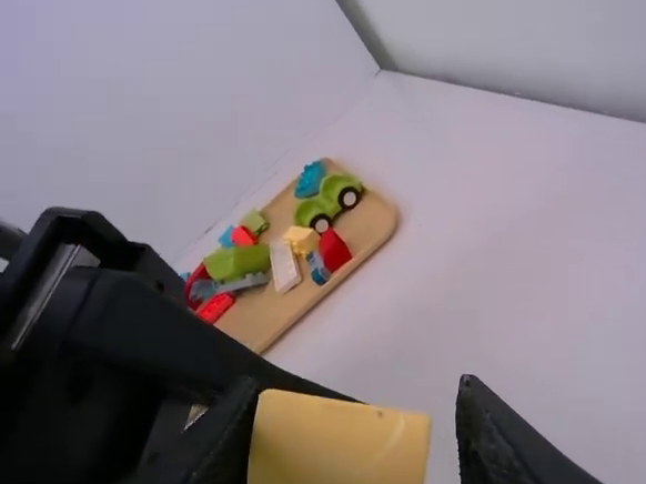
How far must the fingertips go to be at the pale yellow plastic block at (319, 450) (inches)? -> about 0.8 inches
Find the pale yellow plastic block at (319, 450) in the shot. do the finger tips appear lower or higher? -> higher
